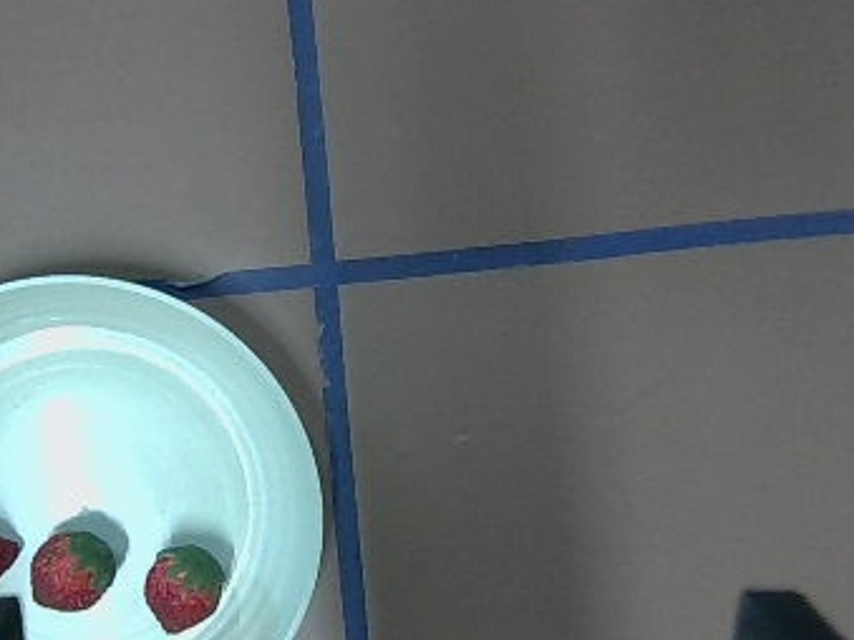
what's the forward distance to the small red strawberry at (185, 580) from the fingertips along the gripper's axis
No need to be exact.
around 284 mm
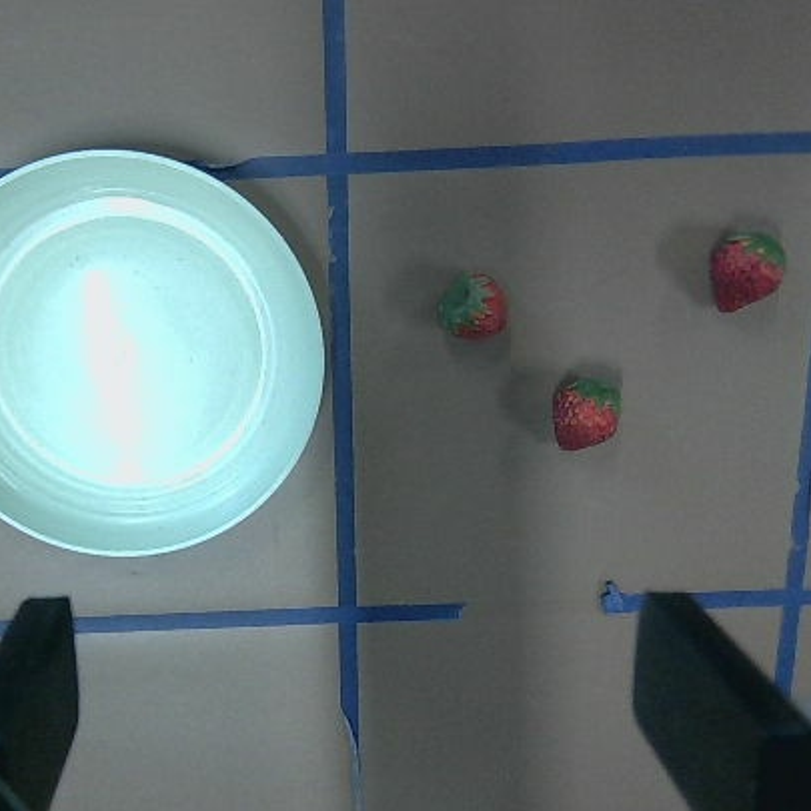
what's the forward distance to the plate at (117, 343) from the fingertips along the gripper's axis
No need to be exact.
around 306 mm
